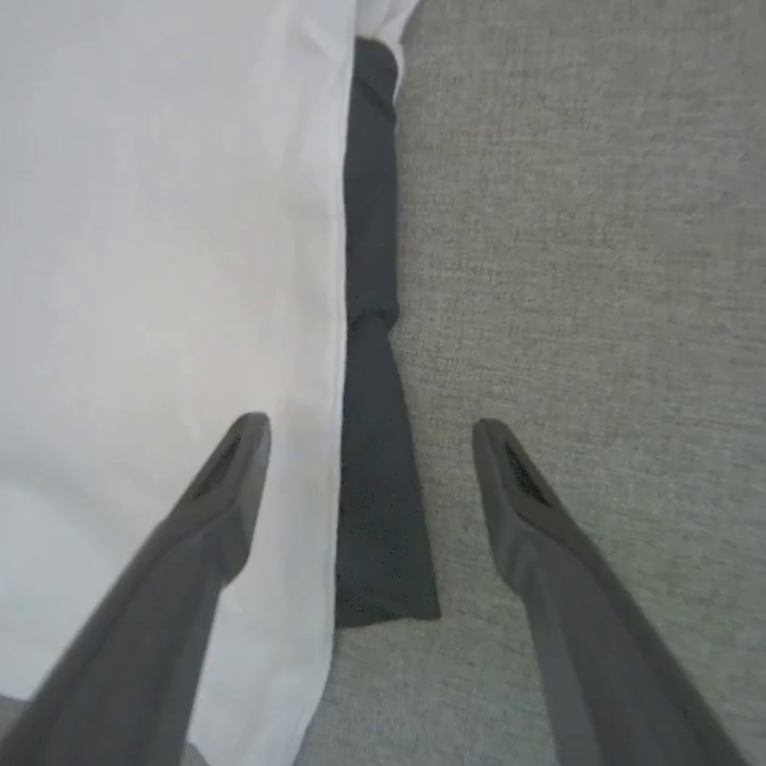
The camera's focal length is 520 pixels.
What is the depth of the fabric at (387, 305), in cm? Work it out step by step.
Real size ~ 13.0 cm
Opposite edges: (387, 46), (387, 619)
Size in the image = 619 - 46 = 573 px
Distance = focal length * real size / size in the image = 520 * 13.0 / 573 = 11.8 cm
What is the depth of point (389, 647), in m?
0.12
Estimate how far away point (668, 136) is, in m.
0.10
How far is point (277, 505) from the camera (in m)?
0.13
